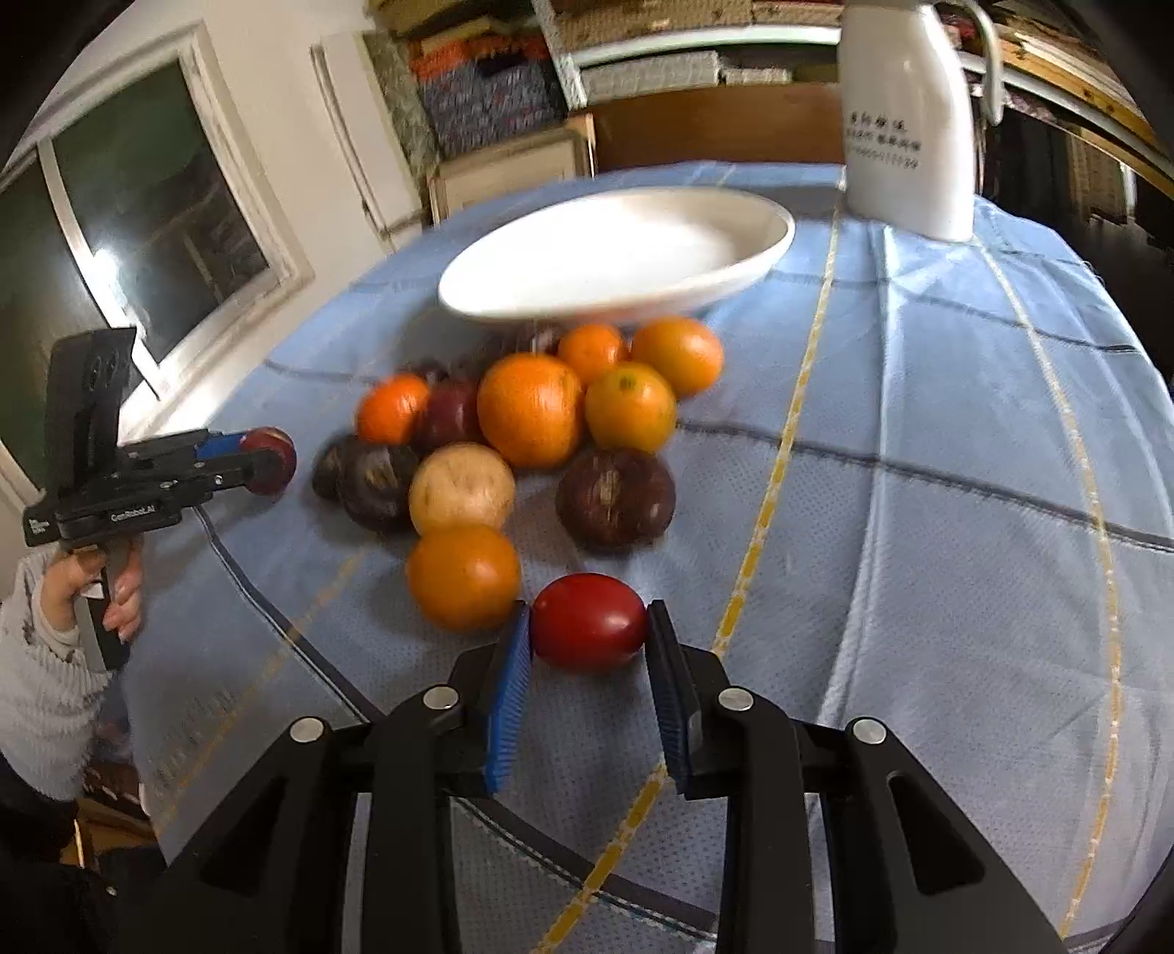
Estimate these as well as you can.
Advising a photographer using on-camera flash on two matching objects: which risks being underexposed, the smaller red fruit @ (589, 622) or the biggest orange @ (530, 409)? the biggest orange
In 'the biggest orange @ (530, 409) is ___ the camera than the smaller red fruit @ (589, 622)', which phrase, closer to or farther from, would make the sentence right? farther from
